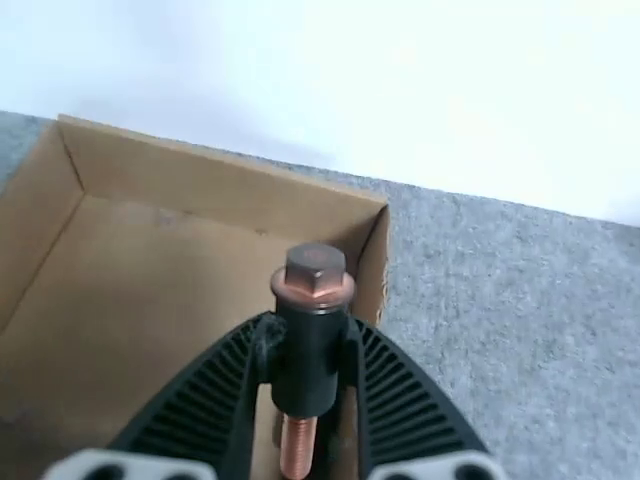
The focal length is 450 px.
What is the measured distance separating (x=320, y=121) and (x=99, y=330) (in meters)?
0.15

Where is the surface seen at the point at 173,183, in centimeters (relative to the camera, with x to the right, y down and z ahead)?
(-7.7, -2.8, 22.1)

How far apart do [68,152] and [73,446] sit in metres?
0.13

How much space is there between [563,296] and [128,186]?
24.6cm

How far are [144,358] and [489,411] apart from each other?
163 millimetres

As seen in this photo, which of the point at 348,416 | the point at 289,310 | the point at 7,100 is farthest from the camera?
the point at 7,100

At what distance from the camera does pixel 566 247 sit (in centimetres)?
28.2

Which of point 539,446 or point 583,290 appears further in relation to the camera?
point 583,290

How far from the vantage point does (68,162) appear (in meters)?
0.21

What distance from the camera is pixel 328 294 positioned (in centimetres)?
11.1

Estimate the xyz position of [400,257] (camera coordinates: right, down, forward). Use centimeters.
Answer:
(3.9, 1.0, 25.8)

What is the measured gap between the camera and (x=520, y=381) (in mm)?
229

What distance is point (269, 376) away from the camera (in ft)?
0.37

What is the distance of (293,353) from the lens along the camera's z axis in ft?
0.38

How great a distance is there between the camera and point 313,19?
201mm

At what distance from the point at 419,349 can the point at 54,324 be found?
0.17 meters

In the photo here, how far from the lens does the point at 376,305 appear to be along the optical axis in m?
0.18

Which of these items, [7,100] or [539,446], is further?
[7,100]

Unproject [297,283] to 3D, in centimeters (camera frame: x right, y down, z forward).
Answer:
(-0.9, 1.1, 11.1)

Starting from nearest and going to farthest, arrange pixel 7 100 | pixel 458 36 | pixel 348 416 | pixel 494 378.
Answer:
pixel 348 416
pixel 458 36
pixel 494 378
pixel 7 100

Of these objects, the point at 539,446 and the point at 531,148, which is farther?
the point at 531,148

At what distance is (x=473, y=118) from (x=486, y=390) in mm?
140

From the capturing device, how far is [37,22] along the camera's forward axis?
0.21 m
